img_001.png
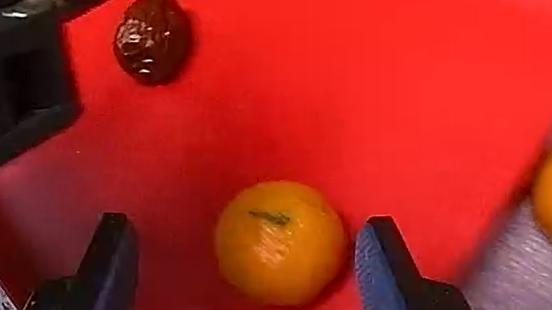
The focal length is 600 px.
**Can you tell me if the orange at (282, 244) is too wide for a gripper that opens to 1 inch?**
Yep

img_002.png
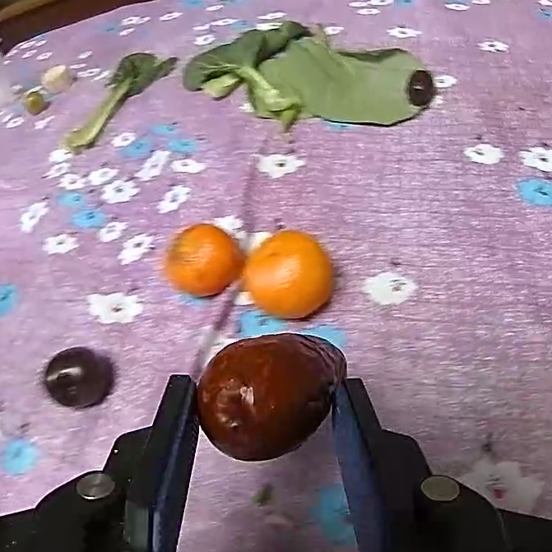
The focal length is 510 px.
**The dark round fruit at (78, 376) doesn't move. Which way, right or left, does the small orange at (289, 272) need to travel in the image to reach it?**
Left

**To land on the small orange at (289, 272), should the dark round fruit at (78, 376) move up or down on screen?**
Up

